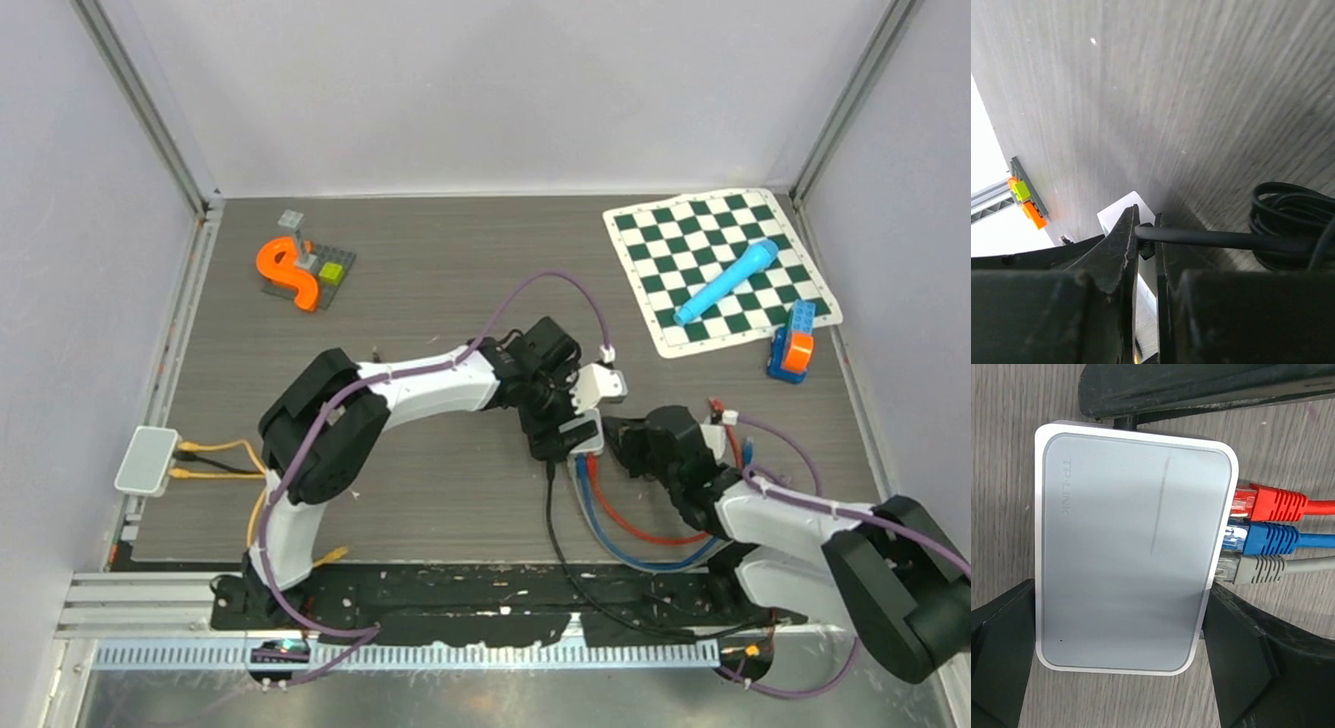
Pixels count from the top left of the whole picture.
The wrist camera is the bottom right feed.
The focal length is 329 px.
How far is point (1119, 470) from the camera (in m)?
0.113
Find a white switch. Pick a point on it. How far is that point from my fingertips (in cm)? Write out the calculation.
Where the fingertips would meet: pixel (1117, 587), depth ≈ 14.9 cm
White switch: pixel (1129, 546), depth ≈ 12.3 cm
Forward = object depth - fingertip depth = 12.3 - 14.9 = -2.6 cm
Right of the fingertips ≈ 0.5 cm
Down from the fingertips ≈ -1.8 cm
Total distance = √(forward² + right² + down²) = √((-2.6)² + 0.5² + (-1.8)²) = 3.2 cm
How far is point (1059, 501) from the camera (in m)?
0.116
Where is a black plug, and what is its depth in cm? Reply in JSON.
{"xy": [1125, 419], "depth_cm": 11.2}
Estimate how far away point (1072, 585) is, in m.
0.128
